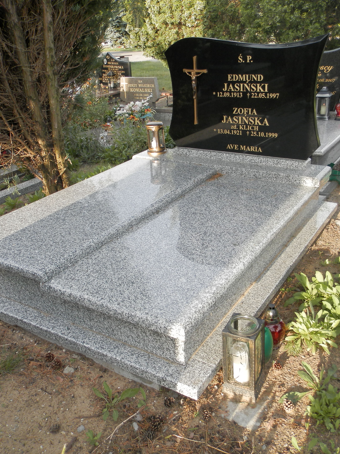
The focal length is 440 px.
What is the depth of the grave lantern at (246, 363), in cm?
167.8
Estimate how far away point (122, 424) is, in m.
1.580
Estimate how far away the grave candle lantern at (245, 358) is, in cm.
167.8
